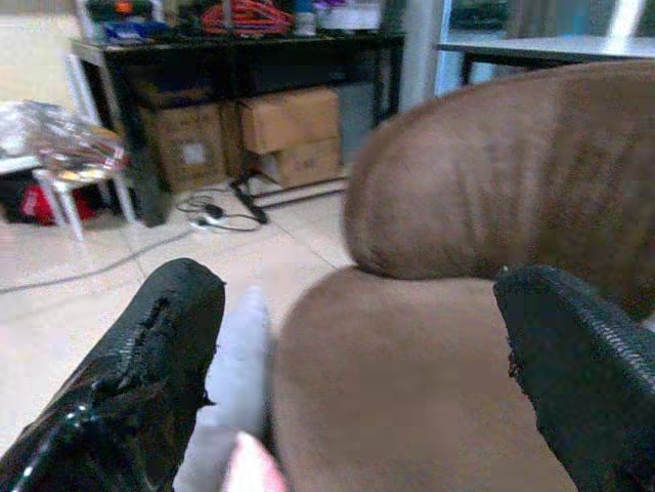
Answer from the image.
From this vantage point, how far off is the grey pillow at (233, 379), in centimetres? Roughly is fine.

Approximately 53 cm.

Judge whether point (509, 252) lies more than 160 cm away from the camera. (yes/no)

no

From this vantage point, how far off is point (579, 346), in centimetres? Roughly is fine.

Approximately 7 cm.

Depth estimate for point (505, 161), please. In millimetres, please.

Its depth is about 687 mm.

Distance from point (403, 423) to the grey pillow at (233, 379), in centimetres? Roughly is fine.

Just about 22 cm.

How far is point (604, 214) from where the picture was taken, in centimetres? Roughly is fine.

Close to 62 cm.

